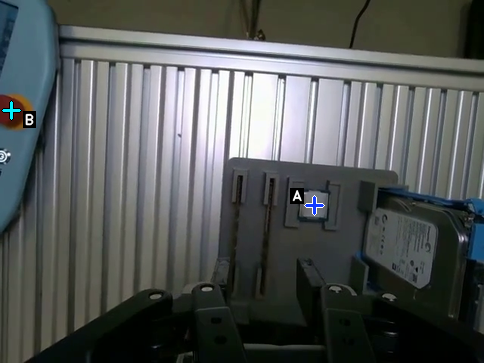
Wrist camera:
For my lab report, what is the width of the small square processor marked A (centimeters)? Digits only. 3.3
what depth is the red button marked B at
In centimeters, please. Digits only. 29.5
